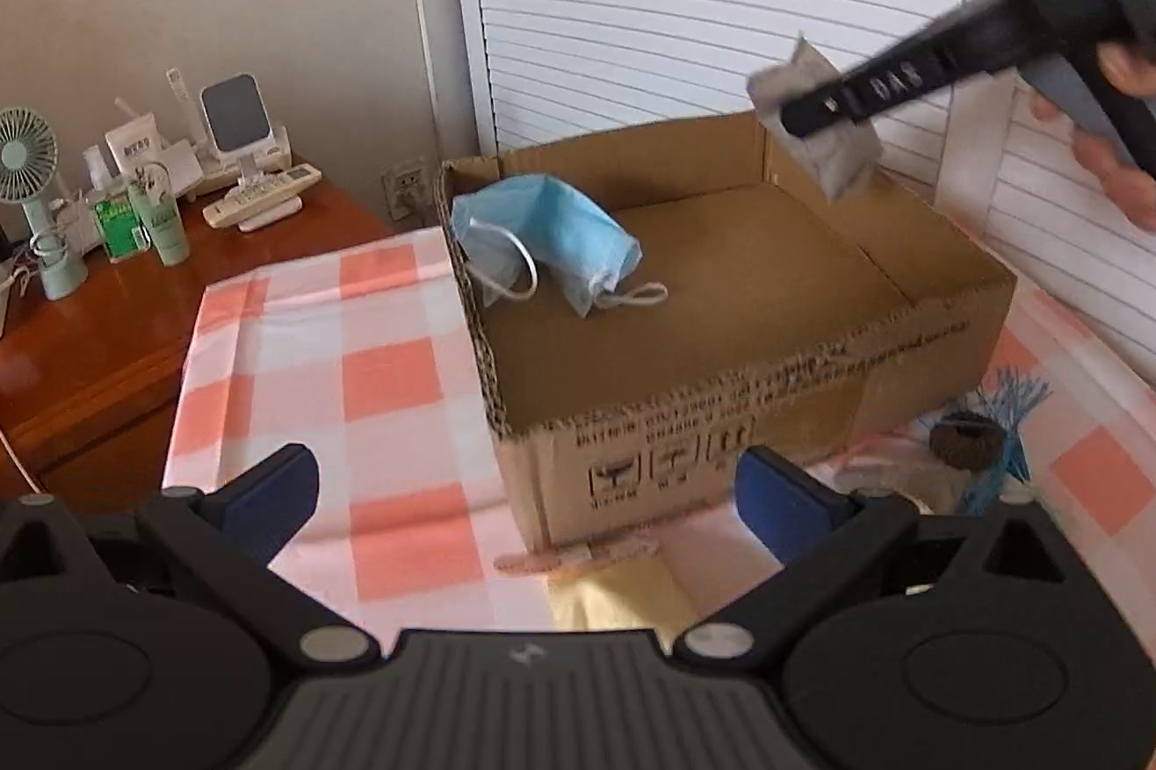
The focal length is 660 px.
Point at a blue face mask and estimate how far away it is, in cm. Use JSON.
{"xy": [526, 212], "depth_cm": 37.8}
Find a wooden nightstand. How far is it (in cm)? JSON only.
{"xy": [83, 378], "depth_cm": 48.0}
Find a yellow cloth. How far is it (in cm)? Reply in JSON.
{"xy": [633, 592], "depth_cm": 22.2}
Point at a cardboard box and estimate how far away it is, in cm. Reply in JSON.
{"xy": [814, 322], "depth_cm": 33.9}
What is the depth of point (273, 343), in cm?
40.1
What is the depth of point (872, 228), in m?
0.368
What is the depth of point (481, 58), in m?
1.003
